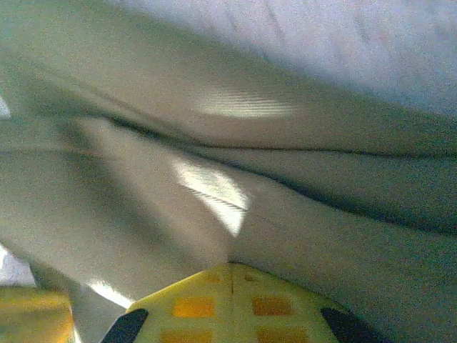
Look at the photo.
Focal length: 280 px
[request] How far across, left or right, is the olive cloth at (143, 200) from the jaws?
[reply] left: 37 mm
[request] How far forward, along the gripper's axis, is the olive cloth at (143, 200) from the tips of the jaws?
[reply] 29 mm
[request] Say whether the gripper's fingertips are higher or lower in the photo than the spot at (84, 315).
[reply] higher
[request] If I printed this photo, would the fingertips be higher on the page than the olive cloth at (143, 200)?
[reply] no
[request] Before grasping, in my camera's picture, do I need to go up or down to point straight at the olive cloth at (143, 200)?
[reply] up
